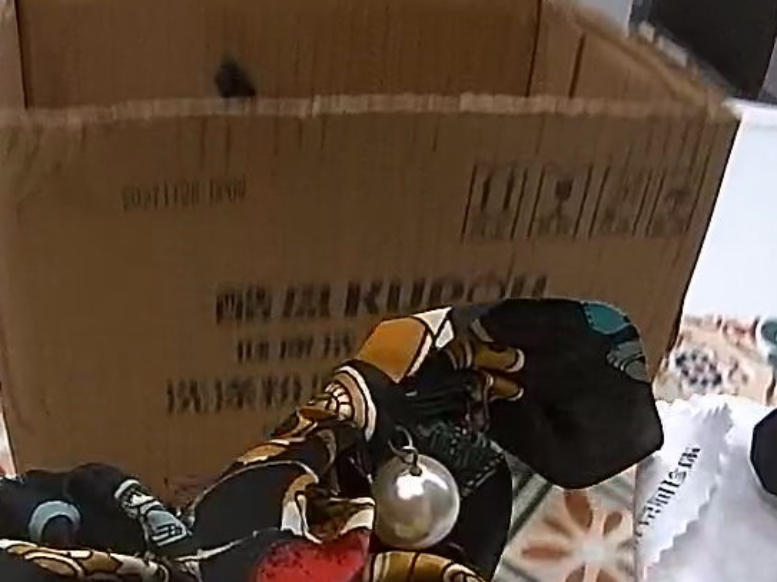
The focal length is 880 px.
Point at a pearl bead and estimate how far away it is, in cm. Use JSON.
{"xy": [419, 502], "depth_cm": 14.1}
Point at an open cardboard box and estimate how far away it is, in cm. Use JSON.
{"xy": [334, 206], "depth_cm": 23.6}
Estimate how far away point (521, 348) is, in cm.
15.9
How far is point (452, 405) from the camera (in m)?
0.15
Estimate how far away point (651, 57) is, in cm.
28.8
